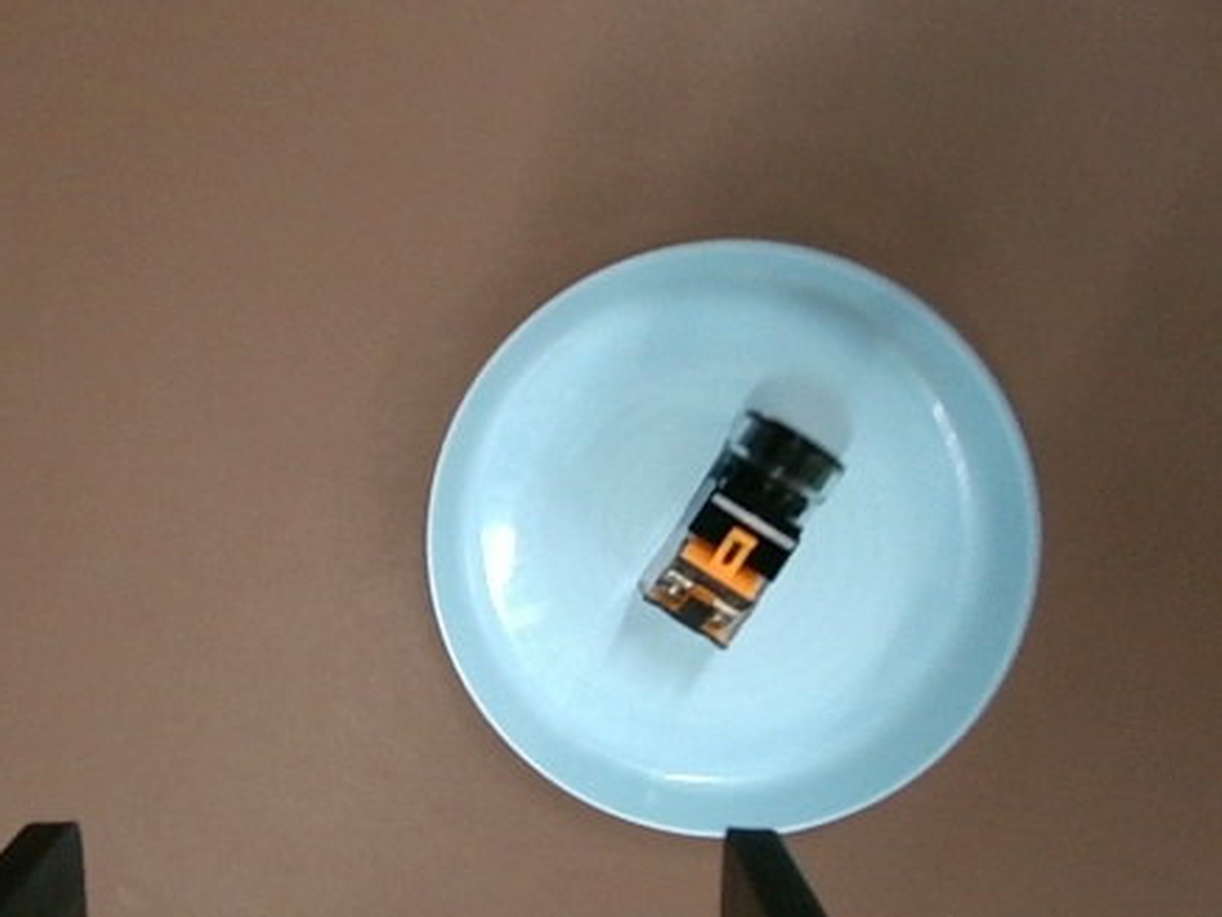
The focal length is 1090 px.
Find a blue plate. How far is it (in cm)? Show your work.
Pixel: (885, 636)
Edges: (429, 538), (1038, 538)
Size in pixels = 1038 - 429 = 609 px
True size ~ 18.7 cm
Distance = focal length * true size / size in pixels = 1090 * 18.7 / 609 = 33.5 cm
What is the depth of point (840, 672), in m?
0.349
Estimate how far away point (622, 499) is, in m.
0.349
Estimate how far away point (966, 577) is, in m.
0.339
